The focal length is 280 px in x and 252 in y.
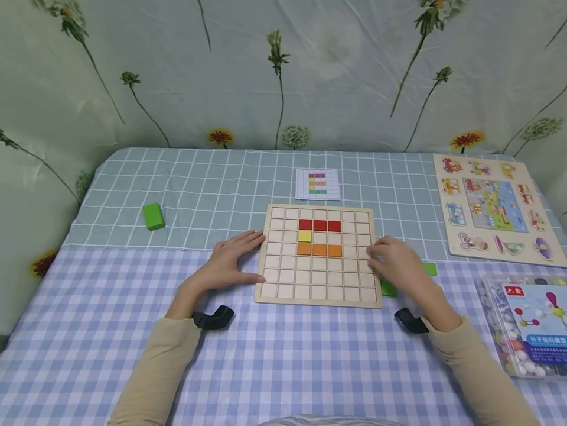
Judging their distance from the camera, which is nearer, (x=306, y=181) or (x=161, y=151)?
(x=306, y=181)

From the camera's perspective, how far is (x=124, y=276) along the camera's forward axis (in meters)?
0.521

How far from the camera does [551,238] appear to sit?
515 mm

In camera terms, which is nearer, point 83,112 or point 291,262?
point 291,262

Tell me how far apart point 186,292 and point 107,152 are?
0.495 metres

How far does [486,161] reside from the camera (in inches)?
25.10

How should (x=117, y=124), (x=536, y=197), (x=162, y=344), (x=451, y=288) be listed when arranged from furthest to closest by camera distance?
(x=117, y=124), (x=536, y=197), (x=451, y=288), (x=162, y=344)

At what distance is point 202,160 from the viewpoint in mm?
672

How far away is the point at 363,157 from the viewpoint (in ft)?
2.173

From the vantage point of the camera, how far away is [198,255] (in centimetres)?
53.8

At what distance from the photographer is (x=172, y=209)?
595 millimetres

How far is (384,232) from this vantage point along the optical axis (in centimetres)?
54.9

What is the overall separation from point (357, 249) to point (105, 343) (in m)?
0.452

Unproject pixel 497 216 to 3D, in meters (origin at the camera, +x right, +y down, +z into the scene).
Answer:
(0.454, 0.007, 0.551)

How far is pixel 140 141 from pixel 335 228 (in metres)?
0.560

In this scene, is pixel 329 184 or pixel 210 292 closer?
pixel 210 292

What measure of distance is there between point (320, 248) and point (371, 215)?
0.446 ft

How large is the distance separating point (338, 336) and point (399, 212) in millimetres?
304

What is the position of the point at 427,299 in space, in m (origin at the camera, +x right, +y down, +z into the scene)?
(0.206, 0.137, 0.378)

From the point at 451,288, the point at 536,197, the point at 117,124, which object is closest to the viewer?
the point at 451,288

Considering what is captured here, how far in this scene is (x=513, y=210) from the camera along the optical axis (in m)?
0.557

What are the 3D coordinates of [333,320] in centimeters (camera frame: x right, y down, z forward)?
(8.4, 20.0, 45.9)

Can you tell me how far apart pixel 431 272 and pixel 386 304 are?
116 millimetres
